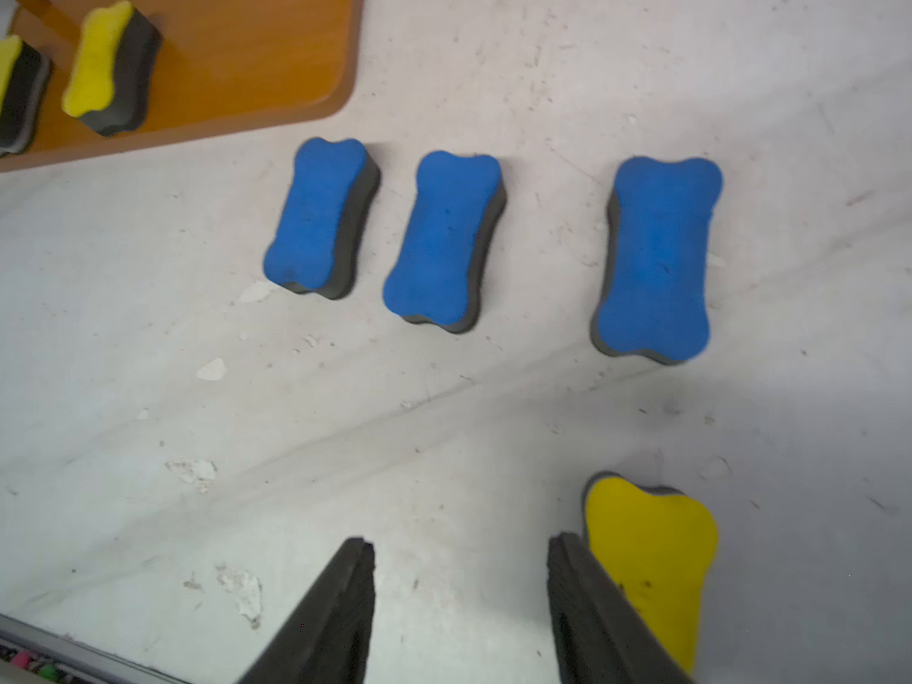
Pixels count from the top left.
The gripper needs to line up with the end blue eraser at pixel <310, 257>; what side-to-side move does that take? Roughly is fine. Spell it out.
seven centimetres to the left

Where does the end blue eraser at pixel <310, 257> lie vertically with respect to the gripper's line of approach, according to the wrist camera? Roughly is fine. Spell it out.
three centimetres up

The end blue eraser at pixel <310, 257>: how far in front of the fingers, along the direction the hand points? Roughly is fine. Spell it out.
eleven centimetres

